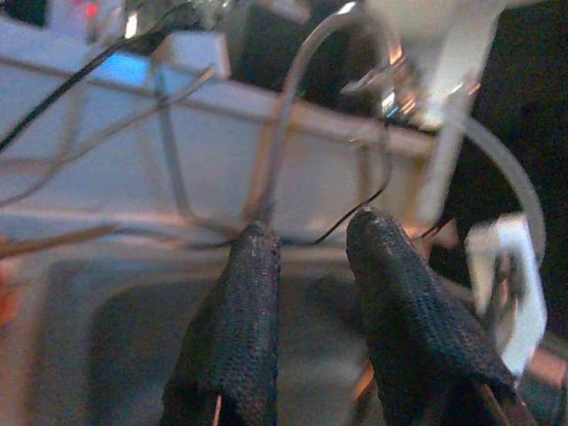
- the surface at (x=91, y=242) camera range: 447 mm
- farther from lens, the surface at (x=168, y=389) or the surface at (x=559, y=134): the surface at (x=559, y=134)
- depth order the surface at (x=445, y=190) vs the surface at (x=27, y=289) - farther: the surface at (x=445, y=190)
- the surface at (x=515, y=341) observed depth: 164 mm
- depth of the surface at (x=386, y=287): 72 mm
- true distance the surface at (x=559, y=134) to the surface at (x=386, y=287): 513 mm
- 3D dist the surface at (x=91, y=242) to the surface at (x=27, y=289): 119 mm
- distance from the surface at (x=168, y=389) to the surface at (x=445, y=190): 598 mm
